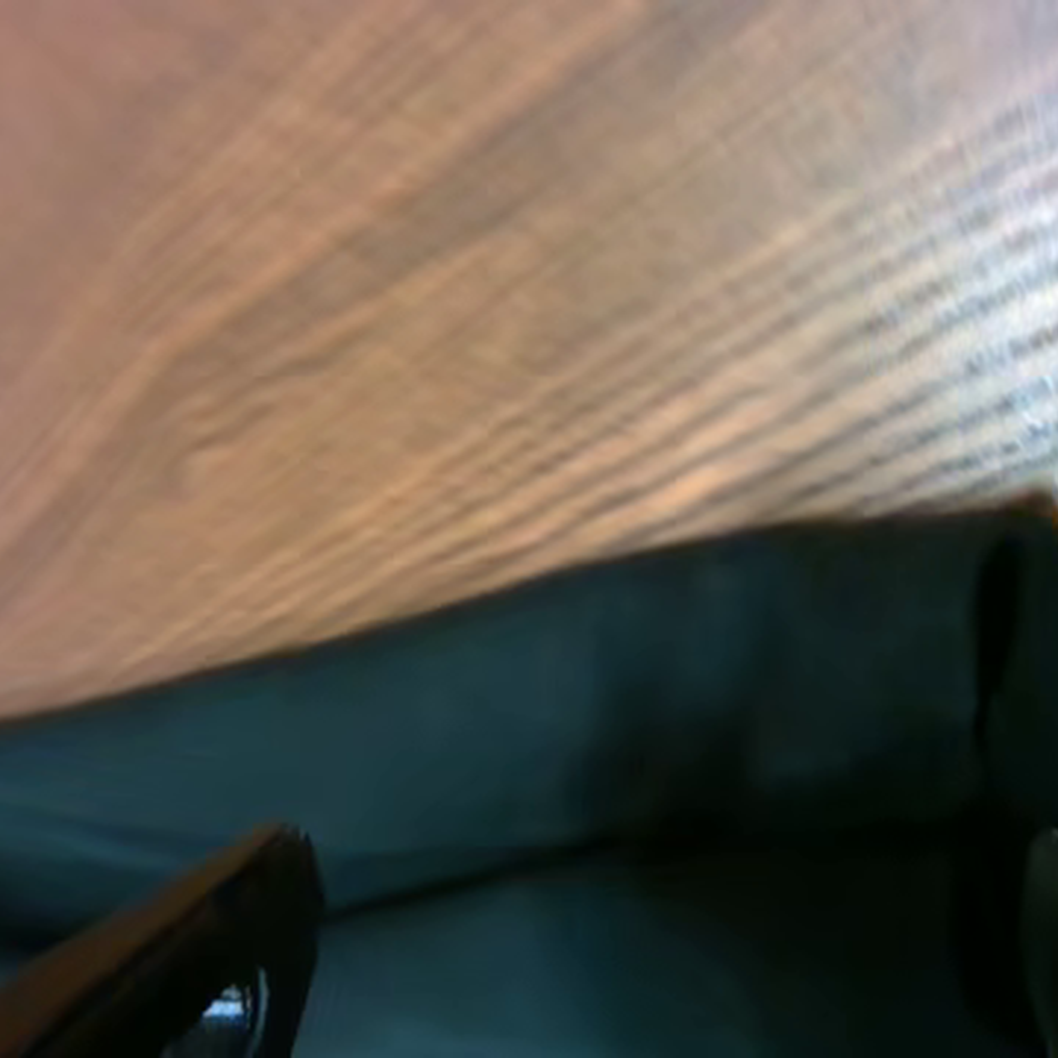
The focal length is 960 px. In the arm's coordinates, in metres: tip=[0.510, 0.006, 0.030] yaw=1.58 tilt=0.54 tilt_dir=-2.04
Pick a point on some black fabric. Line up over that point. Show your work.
Black fabric: at (639, 777)
Where the gripper would land: (797, 744)
Offset right in the image ≈ -0.025 m
Offset up in the image ≈ -0.011 m
Image right, in the arm's axes = (cos(yaw), sin(yaw)) = (cos(1.58), sin(1.58)) = (-0.009, 1.000)
Image up, in the arm's axes = (-sin(yaw), cos(yaw)) = (-1.000, -0.009)
Move = offset right × image right + offset up × image up = -0.025 × (-0.009, 1.000) + (-0.011) × (-1.000, -0.009) = (0.011, -0.025) m
Target = tip + move = (0.510, 0.006) + (0.011, -0.025) = (0.521, -0.019) m
Length of the move = √(0.011² + (-0.025)²) = 0.027 m
Lined up already (within 0.02 m)? 0.027 ≥ 0.02, so no
